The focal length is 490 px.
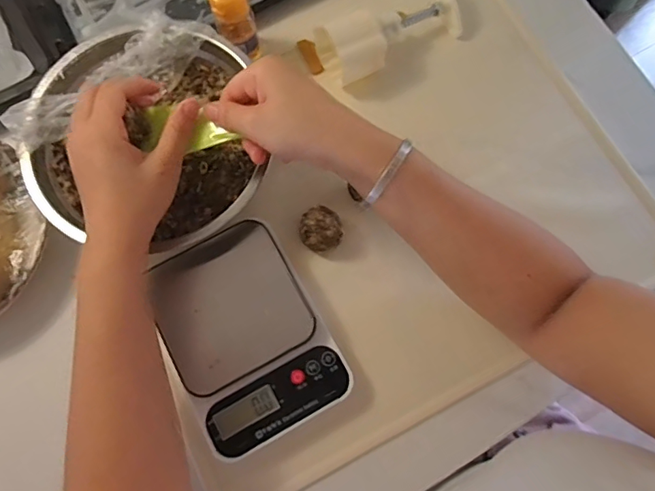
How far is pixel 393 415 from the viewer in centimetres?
42.1

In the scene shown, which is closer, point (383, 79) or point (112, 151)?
point (112, 151)

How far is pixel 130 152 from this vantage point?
35.4cm

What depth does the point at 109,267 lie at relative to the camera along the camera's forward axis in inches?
13.36

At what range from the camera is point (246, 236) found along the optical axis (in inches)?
16.78

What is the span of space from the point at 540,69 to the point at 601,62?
0.069 metres

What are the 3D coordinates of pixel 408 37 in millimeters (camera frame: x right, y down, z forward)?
(85, -219, 514)

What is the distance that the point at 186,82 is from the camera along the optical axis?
47.1 centimetres

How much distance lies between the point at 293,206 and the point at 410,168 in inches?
6.00

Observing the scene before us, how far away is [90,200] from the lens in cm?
35.0

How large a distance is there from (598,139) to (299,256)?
0.314m

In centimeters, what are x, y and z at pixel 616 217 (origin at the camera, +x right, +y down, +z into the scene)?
(27.2, -2.6, 45.9)

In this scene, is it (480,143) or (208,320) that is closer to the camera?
(208,320)

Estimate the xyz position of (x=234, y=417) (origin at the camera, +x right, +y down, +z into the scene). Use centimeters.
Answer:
(-7.8, 14.5, 40.8)

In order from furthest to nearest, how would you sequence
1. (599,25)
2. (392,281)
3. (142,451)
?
(599,25) > (392,281) > (142,451)

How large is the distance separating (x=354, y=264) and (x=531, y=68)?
0.275m

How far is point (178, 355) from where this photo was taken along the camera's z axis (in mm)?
406

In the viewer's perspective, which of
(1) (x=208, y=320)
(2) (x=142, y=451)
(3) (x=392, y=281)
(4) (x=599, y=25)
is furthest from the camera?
(4) (x=599, y=25)

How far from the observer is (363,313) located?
449 millimetres

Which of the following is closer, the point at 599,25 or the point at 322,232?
the point at 322,232

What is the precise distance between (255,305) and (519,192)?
274mm

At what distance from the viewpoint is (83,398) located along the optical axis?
320mm
